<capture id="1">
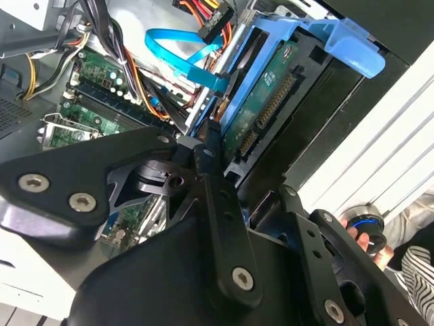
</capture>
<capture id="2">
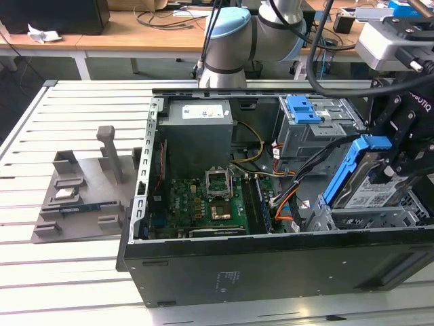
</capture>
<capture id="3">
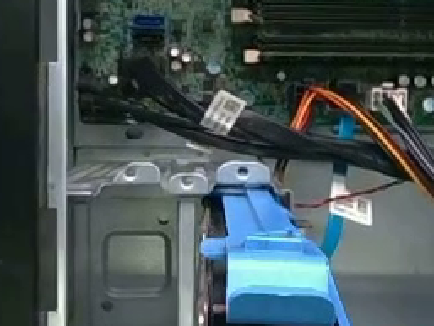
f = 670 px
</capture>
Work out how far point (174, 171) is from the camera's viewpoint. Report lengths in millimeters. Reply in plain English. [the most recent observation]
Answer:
About 222 mm from the camera.
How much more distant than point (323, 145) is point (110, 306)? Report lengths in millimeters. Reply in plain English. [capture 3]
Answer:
78 mm.
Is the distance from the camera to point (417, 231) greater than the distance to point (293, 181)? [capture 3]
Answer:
Yes
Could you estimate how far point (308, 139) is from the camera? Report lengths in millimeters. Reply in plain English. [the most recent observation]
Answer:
Depth: 293 mm.
